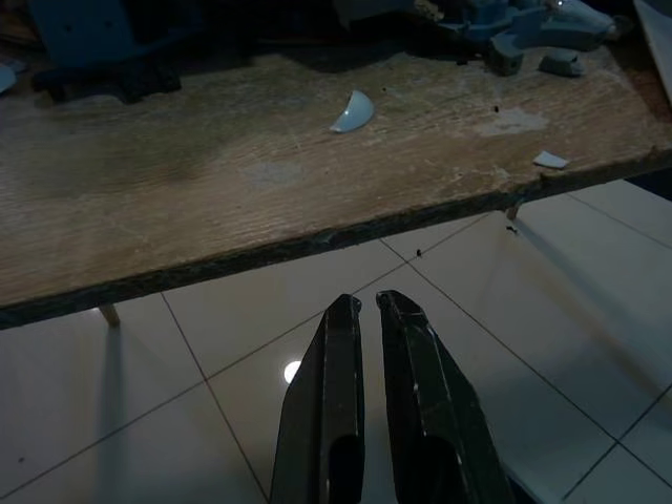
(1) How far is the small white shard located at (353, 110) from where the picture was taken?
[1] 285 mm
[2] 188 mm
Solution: 2
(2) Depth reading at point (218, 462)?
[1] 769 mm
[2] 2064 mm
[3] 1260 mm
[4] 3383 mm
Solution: 1
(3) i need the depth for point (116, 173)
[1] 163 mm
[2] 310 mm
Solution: 1
